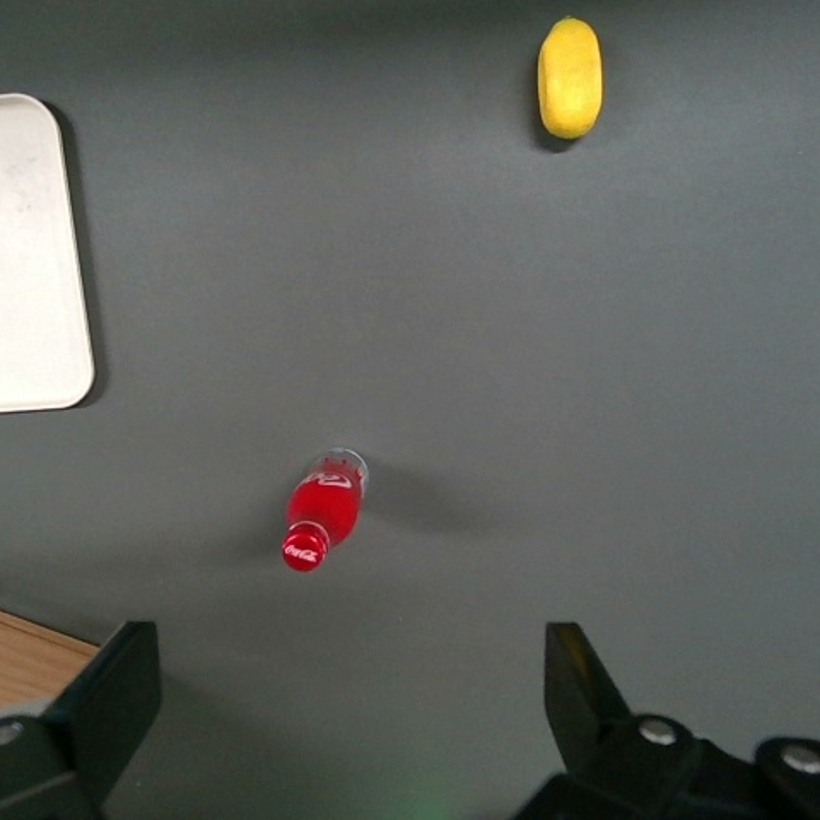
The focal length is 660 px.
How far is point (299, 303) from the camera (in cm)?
57.4
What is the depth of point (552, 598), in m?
0.613
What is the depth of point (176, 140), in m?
0.555
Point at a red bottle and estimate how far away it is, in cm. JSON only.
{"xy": [327, 503], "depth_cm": 47.4}
